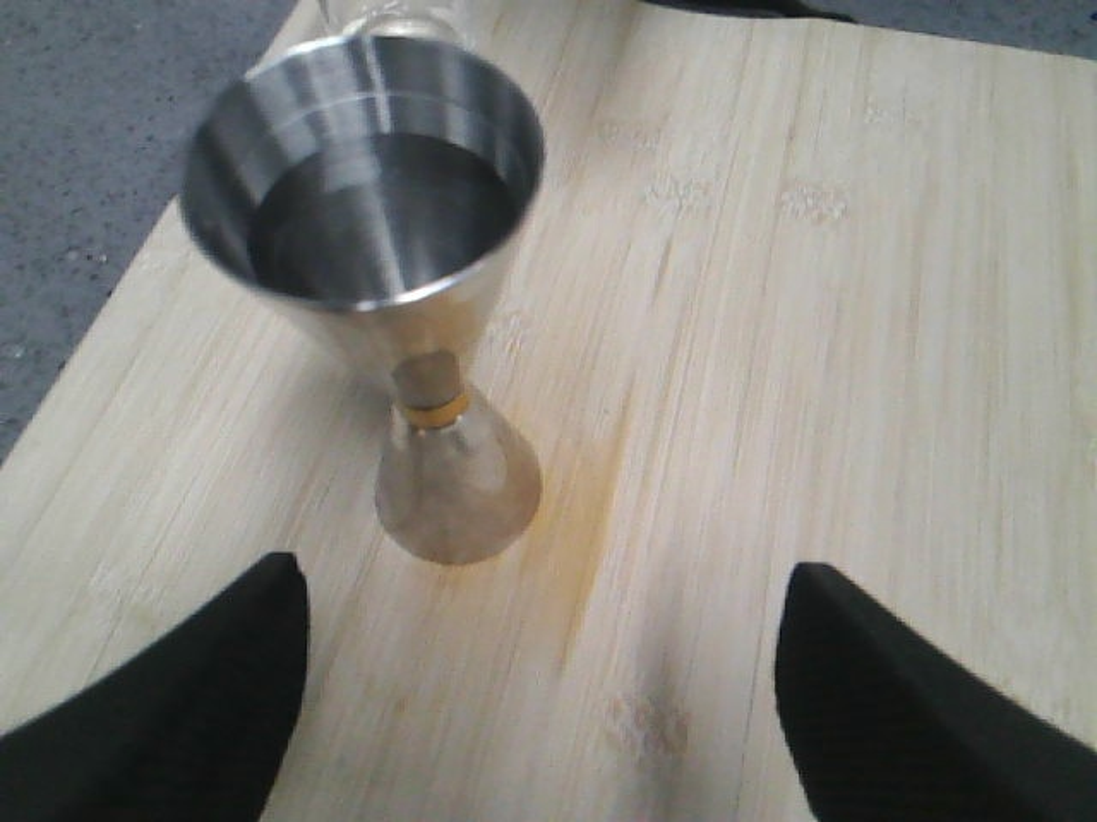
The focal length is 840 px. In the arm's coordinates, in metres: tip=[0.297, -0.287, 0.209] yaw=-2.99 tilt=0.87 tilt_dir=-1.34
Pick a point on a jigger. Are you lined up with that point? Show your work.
Jigger: at (386, 259)
Where the gripper would land if it went straight down: (562, 703)
Offset right in the picture ≈ -0.025 m
Offset up in the picture ≈ 0.049 m
Picture right, in the arm's axes = (cos(yaw), sin(yaw)) = (cos(-2.99), sin(-2.99)) = (-0.989, -0.151)
Picture up, in the arm's axes = (-sin(yaw), cos(yaw)) = (0.151, -0.989)
Move = offset right × picture right + offset up × picture up = -0.025 × (-0.989, -0.151) + 0.049 × (0.151, -0.989) = (0.032, -0.045) m
Goal = tip + move = (0.297, -0.287) + (0.032, -0.045) = (0.329, -0.332) m
Distance to move = √(0.032² + (-0.045)²) = 0.055 m
Lined up (within 0.02 m)? 0.055 ≥ 0.02, so no
